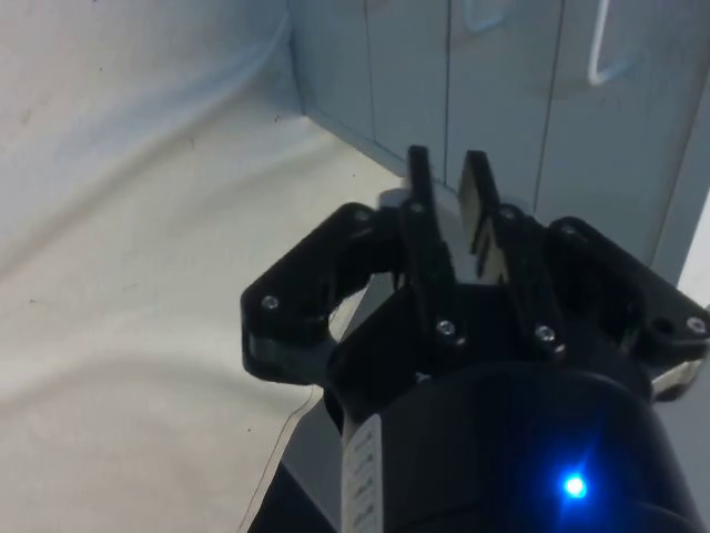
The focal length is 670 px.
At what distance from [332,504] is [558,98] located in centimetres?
138.5

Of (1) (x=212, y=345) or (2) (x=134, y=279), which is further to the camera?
(1) (x=212, y=345)

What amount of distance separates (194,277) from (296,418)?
0.879 feet

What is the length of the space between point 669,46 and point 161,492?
0.64 m

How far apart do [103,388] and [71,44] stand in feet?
0.97

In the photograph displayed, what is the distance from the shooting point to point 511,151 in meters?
0.38

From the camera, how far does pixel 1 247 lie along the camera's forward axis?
46.9cm

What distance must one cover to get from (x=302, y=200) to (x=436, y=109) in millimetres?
230

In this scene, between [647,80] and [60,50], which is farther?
[60,50]

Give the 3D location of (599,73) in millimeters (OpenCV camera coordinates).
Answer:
(109, -92, 306)

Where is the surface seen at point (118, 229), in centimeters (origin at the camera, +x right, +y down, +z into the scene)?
(-18.3, -3.7, 51.9)

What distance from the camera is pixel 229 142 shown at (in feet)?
1.77

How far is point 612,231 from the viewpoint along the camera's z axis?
1.125 ft

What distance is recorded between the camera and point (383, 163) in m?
0.50

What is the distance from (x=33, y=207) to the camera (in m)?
0.47

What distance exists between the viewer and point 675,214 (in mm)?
308

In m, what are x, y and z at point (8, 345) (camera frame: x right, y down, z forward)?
(-0.263, 0.051, 0.512)

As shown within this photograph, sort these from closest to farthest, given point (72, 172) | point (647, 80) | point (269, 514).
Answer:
point (647, 80) < point (72, 172) < point (269, 514)

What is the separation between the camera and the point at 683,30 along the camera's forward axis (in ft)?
0.87

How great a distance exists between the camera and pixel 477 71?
1.217 ft

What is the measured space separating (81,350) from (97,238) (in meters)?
0.10

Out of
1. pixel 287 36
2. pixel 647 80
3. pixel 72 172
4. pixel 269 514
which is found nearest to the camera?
pixel 647 80
